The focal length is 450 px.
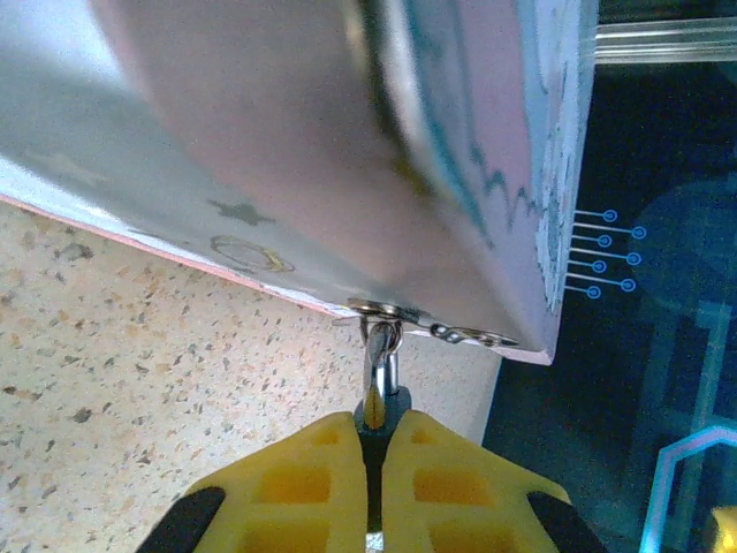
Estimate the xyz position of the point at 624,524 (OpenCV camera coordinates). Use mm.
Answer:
(316, 307, 547)

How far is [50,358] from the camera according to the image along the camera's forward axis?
0.295 feet

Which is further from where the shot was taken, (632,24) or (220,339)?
(632,24)

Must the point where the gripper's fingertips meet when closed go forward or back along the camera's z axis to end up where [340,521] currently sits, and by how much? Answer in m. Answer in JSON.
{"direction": "back", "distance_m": 0.037}

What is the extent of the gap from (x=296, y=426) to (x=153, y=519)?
63 mm

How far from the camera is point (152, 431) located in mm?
116

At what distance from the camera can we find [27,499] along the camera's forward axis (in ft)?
0.30

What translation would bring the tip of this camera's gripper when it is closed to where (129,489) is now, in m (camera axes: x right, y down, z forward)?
(-0.062, 0.020, 0.020)

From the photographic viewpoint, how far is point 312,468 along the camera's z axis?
0.07 m

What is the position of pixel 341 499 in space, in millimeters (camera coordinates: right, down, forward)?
(-4, 30, 60)

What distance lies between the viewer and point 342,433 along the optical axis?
81mm

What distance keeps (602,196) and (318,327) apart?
59.5 cm

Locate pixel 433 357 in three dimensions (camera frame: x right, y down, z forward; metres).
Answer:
(0.046, 0.058, 0.319)

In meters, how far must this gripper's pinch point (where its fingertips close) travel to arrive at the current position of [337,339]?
0.10

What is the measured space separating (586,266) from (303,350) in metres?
0.56

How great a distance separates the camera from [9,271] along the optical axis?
3.19 inches

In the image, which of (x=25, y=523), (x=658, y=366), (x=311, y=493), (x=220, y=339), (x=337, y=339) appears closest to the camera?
(x=311, y=493)

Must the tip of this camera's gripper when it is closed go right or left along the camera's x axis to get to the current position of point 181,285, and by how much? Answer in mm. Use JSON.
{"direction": "left", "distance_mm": 50}

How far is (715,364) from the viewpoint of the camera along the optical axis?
0.54 metres

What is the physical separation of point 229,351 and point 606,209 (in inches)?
24.93

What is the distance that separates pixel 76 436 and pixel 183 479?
40 mm

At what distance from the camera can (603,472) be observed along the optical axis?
0.57 meters

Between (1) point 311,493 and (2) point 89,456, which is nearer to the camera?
(1) point 311,493

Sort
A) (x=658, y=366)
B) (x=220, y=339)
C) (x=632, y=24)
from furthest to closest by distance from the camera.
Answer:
(x=632, y=24)
(x=658, y=366)
(x=220, y=339)

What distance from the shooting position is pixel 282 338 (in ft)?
0.52

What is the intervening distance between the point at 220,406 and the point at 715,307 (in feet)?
2.08

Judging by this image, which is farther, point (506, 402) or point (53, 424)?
point (506, 402)
